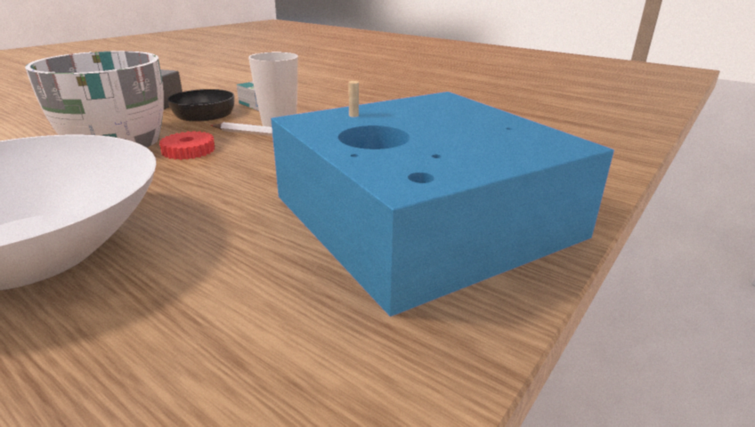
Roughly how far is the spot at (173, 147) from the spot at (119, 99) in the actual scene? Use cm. 6 centimetres
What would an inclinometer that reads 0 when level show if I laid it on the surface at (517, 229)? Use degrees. 90°
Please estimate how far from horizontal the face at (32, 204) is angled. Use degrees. 41°
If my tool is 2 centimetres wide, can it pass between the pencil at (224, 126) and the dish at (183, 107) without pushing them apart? Yes
